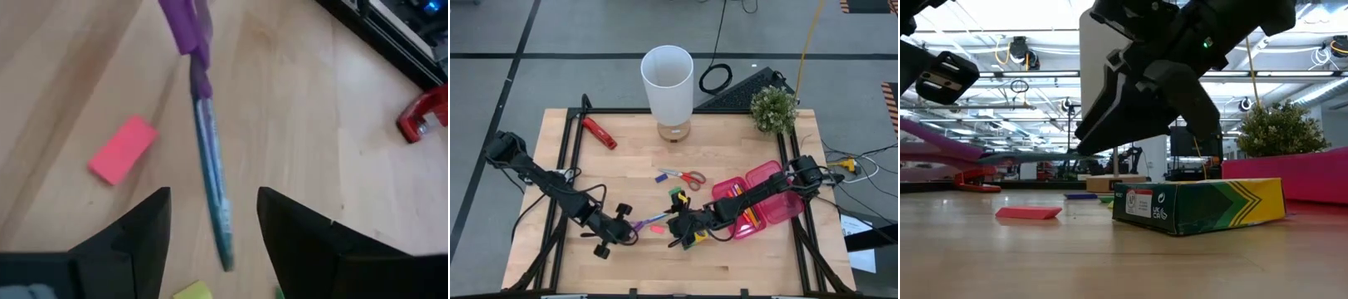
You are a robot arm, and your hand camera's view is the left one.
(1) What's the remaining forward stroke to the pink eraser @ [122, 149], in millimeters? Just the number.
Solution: 53
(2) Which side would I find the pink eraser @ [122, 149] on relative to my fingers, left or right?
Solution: left
